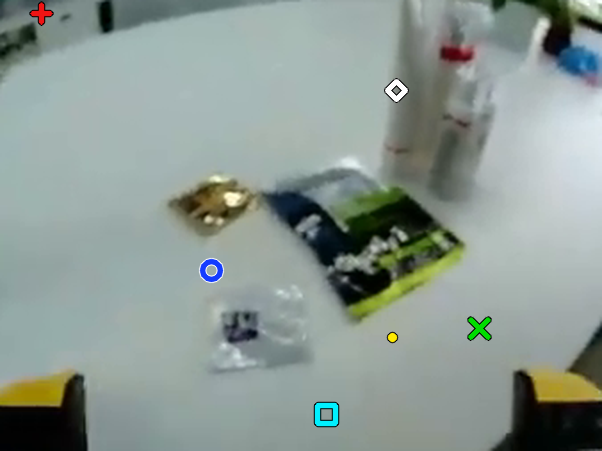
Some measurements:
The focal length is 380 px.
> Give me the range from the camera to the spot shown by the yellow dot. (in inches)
~9.3 inches
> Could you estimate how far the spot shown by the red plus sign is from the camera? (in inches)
~63.4 inches
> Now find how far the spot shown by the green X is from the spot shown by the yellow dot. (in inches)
~2.6 inches
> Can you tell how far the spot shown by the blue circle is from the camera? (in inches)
~10.9 inches
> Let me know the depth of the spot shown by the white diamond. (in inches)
~12.0 inches
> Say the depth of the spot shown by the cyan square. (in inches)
~7.9 inches
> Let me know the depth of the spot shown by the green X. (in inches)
~9.4 inches
